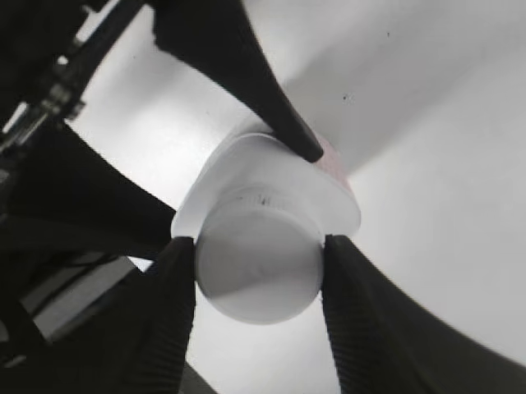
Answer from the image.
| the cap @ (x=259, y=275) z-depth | 11.8cm |
